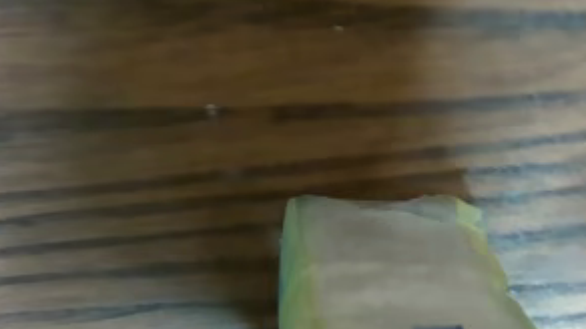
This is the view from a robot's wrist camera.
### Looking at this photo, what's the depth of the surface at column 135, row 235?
96 mm

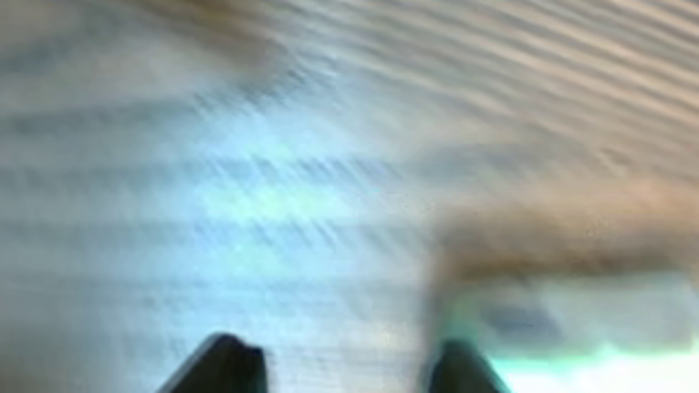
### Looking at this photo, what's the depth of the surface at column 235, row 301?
146 mm

